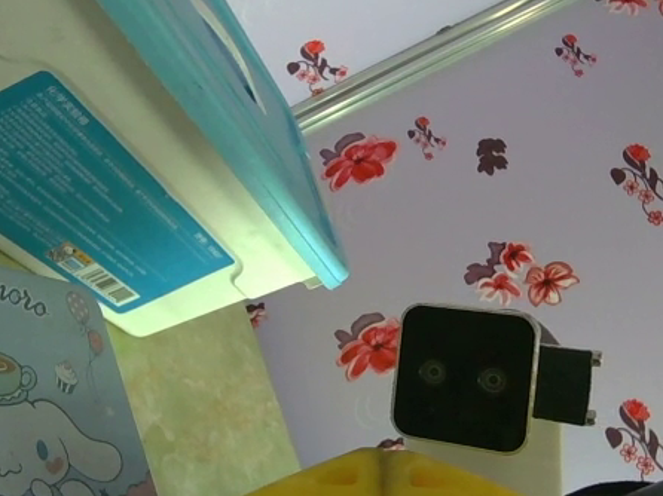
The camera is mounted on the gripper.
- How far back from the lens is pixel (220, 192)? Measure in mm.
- roughly 371mm
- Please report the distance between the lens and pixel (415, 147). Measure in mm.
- roughly 851mm
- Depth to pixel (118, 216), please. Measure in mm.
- roughly 377mm
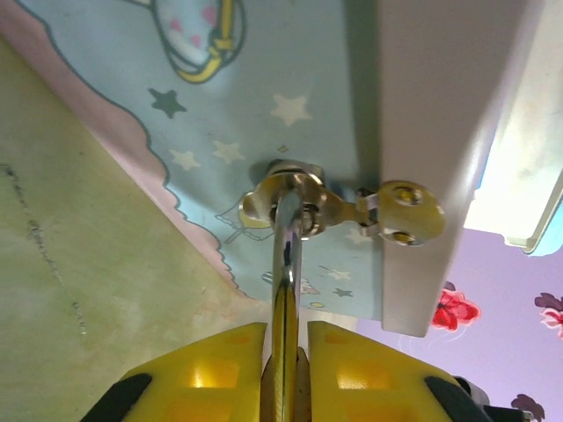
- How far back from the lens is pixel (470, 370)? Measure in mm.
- roughly 557mm
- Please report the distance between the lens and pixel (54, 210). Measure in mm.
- roughly 67mm
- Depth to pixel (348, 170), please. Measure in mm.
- roughly 69mm
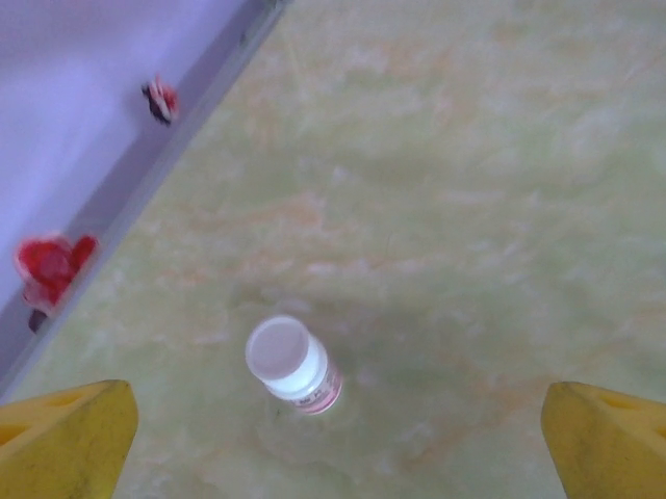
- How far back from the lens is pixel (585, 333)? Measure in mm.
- roughly 178mm
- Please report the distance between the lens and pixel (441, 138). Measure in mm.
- roughly 261mm
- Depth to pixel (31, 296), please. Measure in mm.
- roughly 300mm
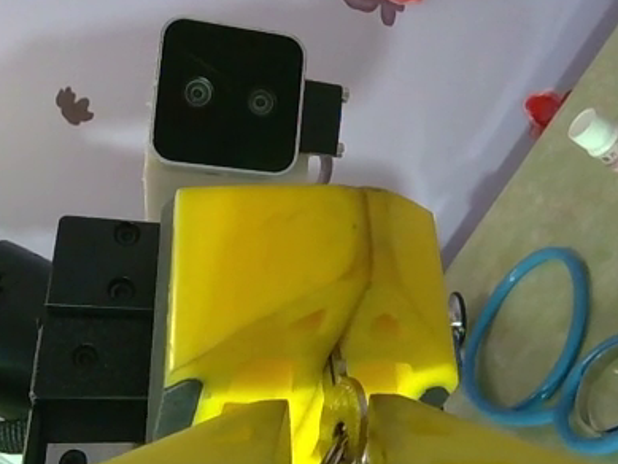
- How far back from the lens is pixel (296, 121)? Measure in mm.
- roughly 182mm
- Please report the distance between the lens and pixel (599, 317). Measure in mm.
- roughly 383mm
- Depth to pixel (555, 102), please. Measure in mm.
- roughly 653mm
